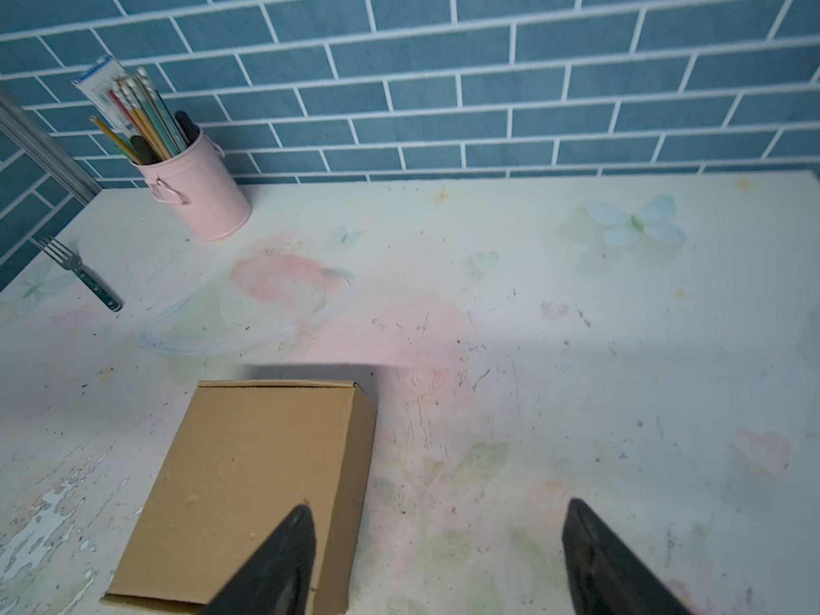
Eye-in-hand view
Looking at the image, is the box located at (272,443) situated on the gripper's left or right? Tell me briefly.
The box? left.
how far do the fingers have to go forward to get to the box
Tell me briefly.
14.8 cm in the pointing direction.
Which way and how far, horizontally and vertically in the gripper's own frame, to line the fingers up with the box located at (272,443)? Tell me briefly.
The gripper should go 12.6 cm left and 11.9 cm down.
